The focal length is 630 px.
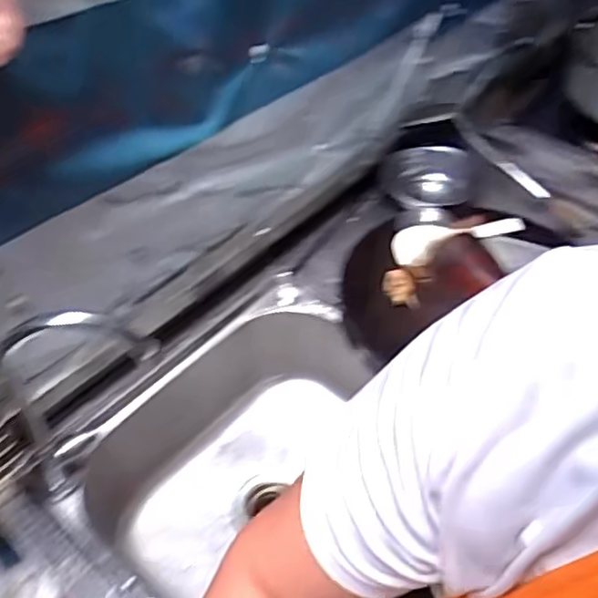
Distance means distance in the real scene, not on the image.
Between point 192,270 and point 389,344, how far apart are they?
0.312 m

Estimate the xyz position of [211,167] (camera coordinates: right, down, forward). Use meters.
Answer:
(-0.119, -0.178, 0.854)

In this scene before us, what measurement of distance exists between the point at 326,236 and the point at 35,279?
0.503m

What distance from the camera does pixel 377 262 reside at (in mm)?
978

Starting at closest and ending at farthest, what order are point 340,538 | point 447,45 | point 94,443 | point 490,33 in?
point 340,538 < point 94,443 < point 447,45 < point 490,33

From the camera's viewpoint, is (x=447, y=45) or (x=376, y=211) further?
(x=447, y=45)

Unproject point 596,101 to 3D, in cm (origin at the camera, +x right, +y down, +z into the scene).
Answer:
(55.6, -36.9, 118.2)

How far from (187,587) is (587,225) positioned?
854 millimetres

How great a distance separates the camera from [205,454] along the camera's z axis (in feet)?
3.398

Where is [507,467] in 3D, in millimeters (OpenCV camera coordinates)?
(78, 63, 238)

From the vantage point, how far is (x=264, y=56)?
0.835 m

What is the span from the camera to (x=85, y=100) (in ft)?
2.150

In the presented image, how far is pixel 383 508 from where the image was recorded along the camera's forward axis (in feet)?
0.938

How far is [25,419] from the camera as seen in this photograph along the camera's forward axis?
0.713m

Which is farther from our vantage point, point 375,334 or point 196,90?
point 375,334

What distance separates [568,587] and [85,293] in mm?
652

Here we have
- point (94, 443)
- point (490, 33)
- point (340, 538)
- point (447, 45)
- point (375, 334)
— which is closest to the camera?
point (340, 538)

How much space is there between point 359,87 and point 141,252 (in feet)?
1.618

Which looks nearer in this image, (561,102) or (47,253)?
(47,253)

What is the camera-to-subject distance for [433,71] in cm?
123.3

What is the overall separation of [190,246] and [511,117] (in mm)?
739

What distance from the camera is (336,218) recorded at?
108.8 centimetres

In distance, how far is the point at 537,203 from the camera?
3.573 feet
